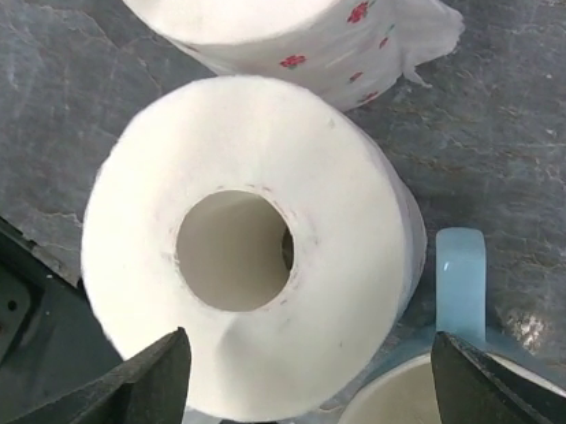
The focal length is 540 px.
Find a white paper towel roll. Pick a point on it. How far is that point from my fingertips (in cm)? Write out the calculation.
Where the fingertips would meet: at (310, 345), depth ~ 14.9 cm
White paper towel roll: at (334, 17), depth ~ 16.3 cm
Forward = object depth - fingertip depth = 16.3 - 14.9 = 1.4 cm
Right of the fingertips ~ 0.7 cm
Down from the fingertips ~ -9.8 cm
Total distance = sqrt(forward**2 + right**2 + down**2) = sqrt(1.4**2 + 0.7**2 + (-9.8)**2) = 9.9 cm
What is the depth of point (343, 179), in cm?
15.6
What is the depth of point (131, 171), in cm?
17.2
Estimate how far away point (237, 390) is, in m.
0.167
